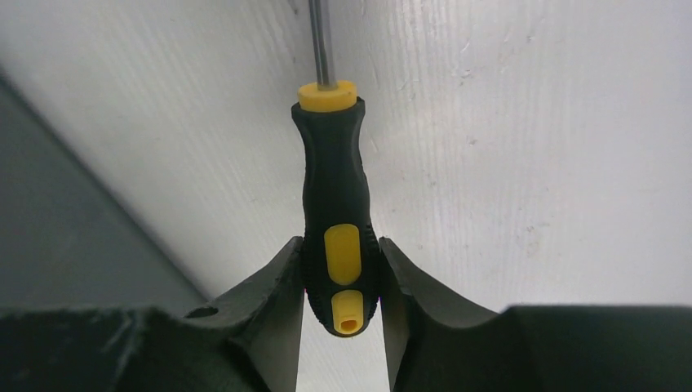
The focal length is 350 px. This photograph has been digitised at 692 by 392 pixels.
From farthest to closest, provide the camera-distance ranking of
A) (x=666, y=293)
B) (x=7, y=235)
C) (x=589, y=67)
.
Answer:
(x=666, y=293) > (x=589, y=67) > (x=7, y=235)

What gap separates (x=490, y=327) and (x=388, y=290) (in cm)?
5.4

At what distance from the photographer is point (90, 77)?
158 millimetres

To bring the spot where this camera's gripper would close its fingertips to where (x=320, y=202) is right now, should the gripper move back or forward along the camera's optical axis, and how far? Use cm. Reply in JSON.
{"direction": "back", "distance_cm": 3.8}

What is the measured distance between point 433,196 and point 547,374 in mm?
177

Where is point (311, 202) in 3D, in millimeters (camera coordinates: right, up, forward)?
(-11, -2, 114)

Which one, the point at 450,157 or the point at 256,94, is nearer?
the point at 256,94

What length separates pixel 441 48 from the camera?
155mm

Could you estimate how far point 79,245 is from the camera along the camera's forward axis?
169 millimetres

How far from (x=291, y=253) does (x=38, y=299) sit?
11.4cm

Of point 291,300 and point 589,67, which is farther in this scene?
point 589,67

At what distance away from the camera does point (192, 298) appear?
0.777 feet

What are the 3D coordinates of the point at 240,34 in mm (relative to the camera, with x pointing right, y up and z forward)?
(-45, 69, 149)

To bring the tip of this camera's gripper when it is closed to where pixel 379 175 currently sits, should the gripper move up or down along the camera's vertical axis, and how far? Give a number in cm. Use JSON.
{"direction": "up", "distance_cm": 3.0}

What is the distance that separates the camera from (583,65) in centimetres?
16.0

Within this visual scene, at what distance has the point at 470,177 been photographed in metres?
0.195

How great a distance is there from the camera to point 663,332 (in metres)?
0.031

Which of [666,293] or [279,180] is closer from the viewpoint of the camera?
[279,180]

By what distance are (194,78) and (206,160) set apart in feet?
0.142

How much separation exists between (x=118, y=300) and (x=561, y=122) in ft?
0.803

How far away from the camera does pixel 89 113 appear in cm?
16.8

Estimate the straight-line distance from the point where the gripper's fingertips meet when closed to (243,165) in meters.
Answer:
0.074

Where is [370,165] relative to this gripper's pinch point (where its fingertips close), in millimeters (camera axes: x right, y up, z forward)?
(14, 35, 40)

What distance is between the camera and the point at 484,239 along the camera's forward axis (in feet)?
0.734

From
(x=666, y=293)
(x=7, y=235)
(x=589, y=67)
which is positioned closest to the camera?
(x=7, y=235)

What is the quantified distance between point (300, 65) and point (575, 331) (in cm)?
15.1

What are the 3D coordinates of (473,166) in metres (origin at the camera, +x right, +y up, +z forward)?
(0.069, 0.017, 0.191)
